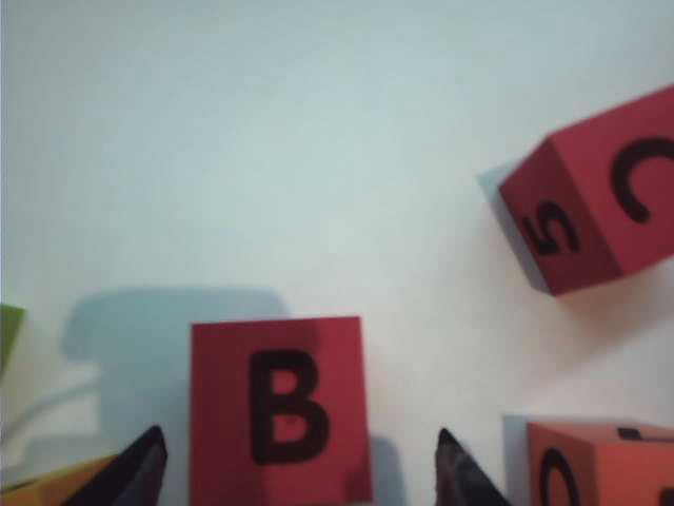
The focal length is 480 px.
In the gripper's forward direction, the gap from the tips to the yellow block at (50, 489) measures 2.0 centimeters.
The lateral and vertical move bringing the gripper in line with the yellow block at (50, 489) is 7.4 centimeters left and 4.4 centimeters down.
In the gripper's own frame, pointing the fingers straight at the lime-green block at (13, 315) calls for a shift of 11.9 centimeters left and 3.0 centimeters down.
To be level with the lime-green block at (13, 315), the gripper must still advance 8.3 centimeters.
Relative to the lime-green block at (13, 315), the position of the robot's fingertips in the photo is lower.
